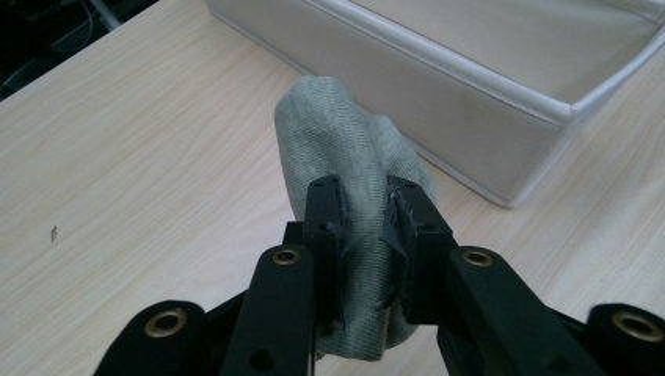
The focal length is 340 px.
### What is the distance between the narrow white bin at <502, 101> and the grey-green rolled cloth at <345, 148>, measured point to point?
It comes to 4.3 in.

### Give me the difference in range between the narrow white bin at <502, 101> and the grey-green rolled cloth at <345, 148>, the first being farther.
Looks like 2.5 in.

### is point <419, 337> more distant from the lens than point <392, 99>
Nope

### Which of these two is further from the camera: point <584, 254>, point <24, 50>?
Point <24, 50> lies farther out.

